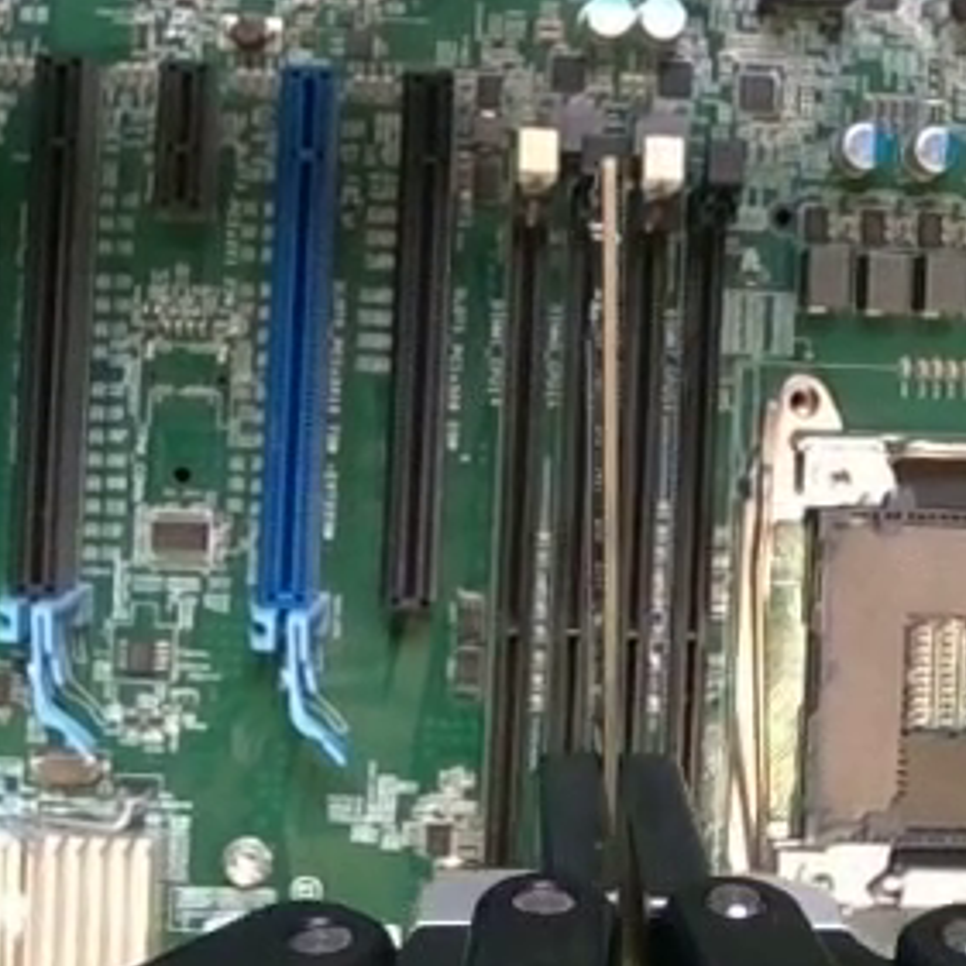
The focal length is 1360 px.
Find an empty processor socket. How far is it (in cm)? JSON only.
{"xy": [947, 634], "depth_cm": 23.9}
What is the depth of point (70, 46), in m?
0.234
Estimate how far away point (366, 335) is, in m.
0.236
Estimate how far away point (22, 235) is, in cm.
23.2
